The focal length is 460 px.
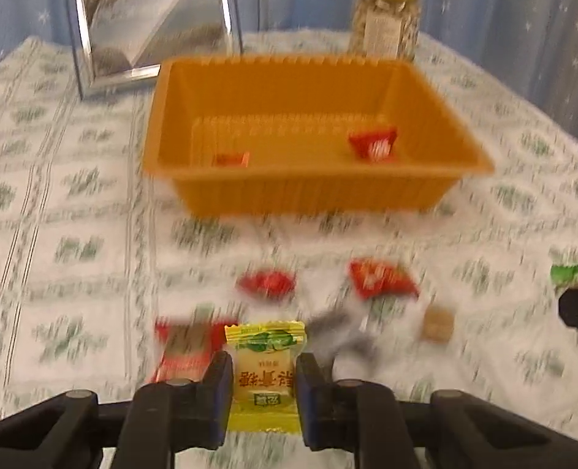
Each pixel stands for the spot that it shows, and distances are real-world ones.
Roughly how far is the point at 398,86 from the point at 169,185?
269 mm

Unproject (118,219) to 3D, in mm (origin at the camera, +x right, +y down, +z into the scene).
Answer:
(-139, -13, 356)

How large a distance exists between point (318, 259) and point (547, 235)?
223 millimetres

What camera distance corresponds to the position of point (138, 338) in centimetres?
27.2

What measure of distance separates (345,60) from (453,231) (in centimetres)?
22.0

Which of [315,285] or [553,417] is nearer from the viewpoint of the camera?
[553,417]

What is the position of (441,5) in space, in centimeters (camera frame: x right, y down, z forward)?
(34.8, -51.8, 90.0)

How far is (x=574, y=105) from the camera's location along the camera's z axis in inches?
46.04

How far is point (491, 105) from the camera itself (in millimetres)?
567

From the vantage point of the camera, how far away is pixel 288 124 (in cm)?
47.8

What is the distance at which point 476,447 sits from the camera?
69mm

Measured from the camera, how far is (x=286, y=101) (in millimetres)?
477

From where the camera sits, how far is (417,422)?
3.50 inches

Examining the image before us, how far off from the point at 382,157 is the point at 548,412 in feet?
0.841

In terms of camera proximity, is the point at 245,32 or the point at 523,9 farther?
the point at 523,9

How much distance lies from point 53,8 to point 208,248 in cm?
62.7

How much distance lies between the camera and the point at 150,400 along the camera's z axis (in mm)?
86

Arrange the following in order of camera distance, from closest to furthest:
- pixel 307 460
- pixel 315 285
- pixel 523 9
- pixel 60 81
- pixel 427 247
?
pixel 307 460, pixel 315 285, pixel 427 247, pixel 60 81, pixel 523 9

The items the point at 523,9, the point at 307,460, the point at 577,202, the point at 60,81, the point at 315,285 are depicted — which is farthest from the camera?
the point at 523,9

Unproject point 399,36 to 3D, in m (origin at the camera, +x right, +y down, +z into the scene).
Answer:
(0.155, -0.274, 0.578)

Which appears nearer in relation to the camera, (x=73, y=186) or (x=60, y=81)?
(x=73, y=186)

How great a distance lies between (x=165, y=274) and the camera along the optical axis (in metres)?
0.316

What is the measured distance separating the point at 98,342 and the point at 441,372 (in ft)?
0.711
